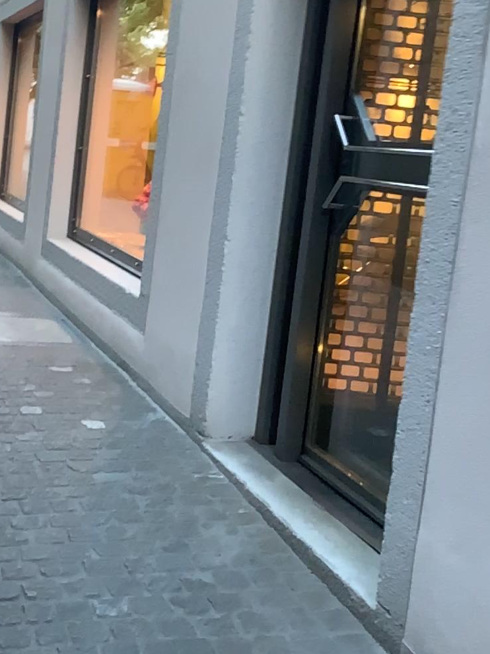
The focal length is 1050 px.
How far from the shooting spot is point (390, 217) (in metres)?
3.80

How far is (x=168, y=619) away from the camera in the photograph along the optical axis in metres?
2.55

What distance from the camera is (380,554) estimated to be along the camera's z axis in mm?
2597

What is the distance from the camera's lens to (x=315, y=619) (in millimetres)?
2654

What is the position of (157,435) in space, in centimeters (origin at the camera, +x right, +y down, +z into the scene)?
(-32, 39, 389)

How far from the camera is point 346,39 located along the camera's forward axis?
139 inches

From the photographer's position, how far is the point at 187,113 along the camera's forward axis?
4.26 meters

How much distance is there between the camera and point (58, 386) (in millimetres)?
4399

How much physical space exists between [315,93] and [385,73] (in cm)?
41

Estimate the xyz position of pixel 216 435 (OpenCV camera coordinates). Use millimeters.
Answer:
(-101, 386, 3826)

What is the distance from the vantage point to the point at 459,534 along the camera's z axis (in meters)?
2.32

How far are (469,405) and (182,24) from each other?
2.63 m

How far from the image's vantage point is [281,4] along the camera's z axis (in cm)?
361

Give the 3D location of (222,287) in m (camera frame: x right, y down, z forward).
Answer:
(-0.08, -0.15, 3.83)

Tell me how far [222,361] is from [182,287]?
481 millimetres
